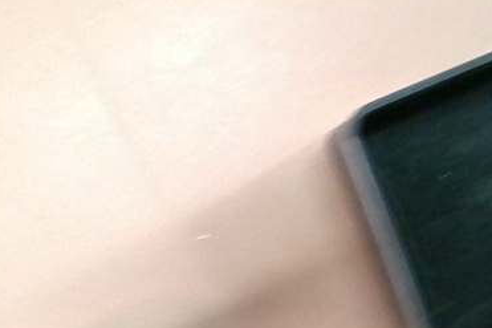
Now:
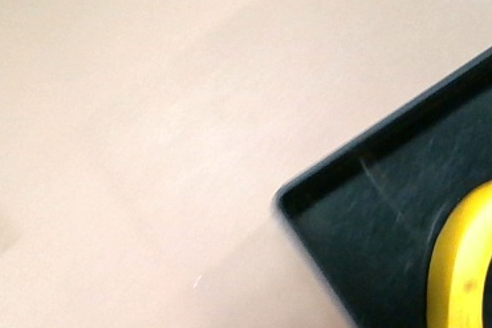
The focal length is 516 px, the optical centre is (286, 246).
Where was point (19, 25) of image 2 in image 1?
out of view
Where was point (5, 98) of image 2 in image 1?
out of view
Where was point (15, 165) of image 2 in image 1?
out of view
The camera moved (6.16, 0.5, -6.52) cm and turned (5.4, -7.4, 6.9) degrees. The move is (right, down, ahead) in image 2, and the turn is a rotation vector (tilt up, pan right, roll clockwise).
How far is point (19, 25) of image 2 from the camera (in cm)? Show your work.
Match in image 1: out of view, so can't triangulate
Depth by eye ≈ 38.8 cm
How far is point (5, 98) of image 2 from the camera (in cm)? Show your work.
Match in image 1: out of view, so can't triangulate
Depth by eye ≈ 39.2 cm
